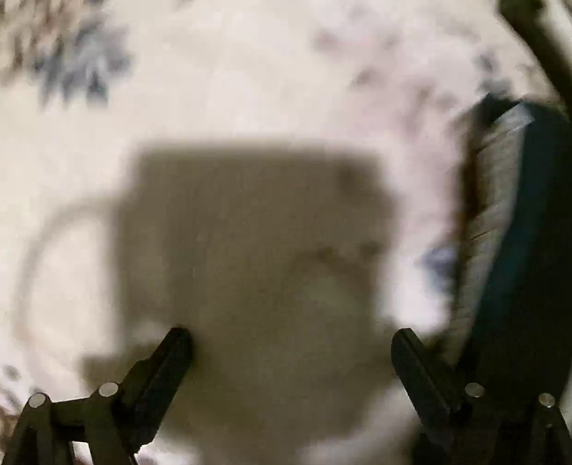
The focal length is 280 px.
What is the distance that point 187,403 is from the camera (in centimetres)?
9.4

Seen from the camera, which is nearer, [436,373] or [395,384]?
[436,373]

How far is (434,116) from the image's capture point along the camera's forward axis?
0.139m

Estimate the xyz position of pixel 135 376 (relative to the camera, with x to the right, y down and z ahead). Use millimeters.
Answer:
(-45, 42, 68)

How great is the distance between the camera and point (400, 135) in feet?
0.432

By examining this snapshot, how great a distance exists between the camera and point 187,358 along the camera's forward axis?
94mm

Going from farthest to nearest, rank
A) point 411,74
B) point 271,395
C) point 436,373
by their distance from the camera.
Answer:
point 411,74
point 271,395
point 436,373

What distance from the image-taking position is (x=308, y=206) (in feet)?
0.376

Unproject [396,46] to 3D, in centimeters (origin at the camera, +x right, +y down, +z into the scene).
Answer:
(6.9, -11.9, 14.2)

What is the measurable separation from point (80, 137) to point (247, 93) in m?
0.081

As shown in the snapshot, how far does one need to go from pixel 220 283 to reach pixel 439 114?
5.91 inches

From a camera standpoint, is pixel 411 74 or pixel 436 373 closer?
pixel 436 373

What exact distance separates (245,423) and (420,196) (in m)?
0.132

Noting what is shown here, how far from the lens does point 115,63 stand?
106 millimetres

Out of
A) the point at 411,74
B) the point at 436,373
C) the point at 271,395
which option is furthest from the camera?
the point at 411,74

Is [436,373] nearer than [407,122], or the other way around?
[436,373]

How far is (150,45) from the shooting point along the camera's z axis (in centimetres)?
11.1

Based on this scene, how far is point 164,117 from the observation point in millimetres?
110

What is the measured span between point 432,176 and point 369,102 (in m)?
0.050

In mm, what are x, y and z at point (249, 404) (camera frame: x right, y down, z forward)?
(-15, 69, 100)

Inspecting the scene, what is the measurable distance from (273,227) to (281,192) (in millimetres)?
15

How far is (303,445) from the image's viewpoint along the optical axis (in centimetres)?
10.2

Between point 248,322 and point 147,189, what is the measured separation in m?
0.066
